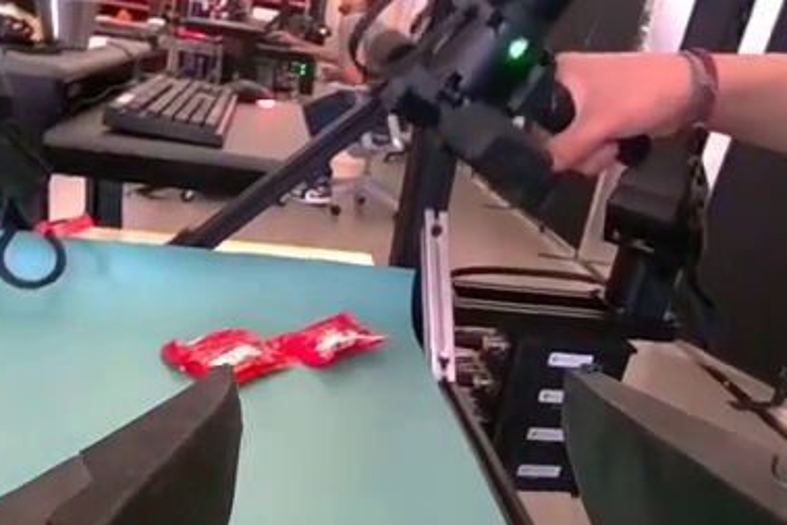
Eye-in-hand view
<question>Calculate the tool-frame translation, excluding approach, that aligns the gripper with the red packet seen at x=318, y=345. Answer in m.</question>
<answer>left by 0.031, down by 0.169</answer>
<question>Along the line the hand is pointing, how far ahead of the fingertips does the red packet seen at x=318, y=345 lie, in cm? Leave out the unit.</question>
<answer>37.6</answer>
